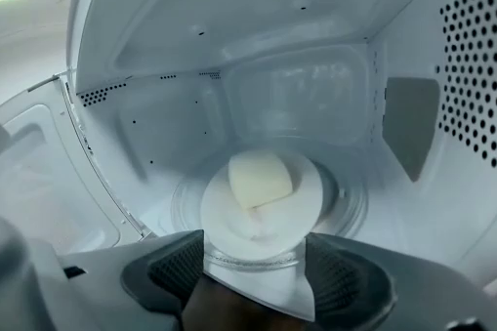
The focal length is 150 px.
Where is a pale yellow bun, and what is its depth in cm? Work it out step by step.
Location: (260, 177)
Endpoints: (230, 186), (287, 167)
Apparent size = sqrt((287 - 230)^2 + (186 - 167)^2) = 60 px
True size ≈ 5.8 cm
Distance from the camera = focal length * true size / apparent size = 150 * 5.8 / 60 = 14.5 cm
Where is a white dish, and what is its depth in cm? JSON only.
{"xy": [262, 224], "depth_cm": 12.5}
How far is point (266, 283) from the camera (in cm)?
9.0
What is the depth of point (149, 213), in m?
0.174
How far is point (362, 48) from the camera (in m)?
0.156
